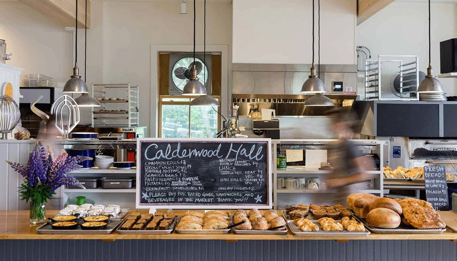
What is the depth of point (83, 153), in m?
4.41
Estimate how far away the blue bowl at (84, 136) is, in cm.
433.6
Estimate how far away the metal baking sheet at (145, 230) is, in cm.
246.5
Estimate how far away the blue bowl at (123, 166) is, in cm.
441.0
